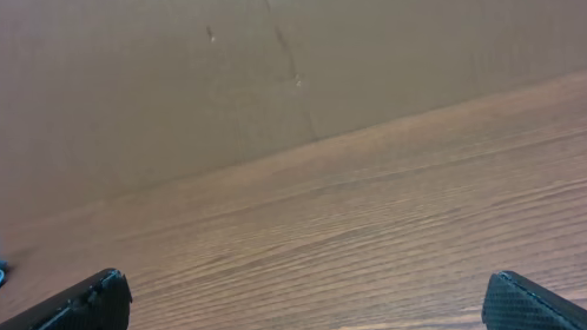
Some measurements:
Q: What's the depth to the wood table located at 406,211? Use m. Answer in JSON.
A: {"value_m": 0.407}
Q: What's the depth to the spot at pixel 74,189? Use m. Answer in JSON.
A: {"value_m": 0.769}
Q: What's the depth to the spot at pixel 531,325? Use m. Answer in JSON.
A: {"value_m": 0.077}
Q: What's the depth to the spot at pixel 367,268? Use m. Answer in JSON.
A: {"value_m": 0.356}
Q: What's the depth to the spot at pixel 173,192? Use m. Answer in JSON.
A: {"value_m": 0.681}
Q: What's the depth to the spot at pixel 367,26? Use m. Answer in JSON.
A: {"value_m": 0.547}
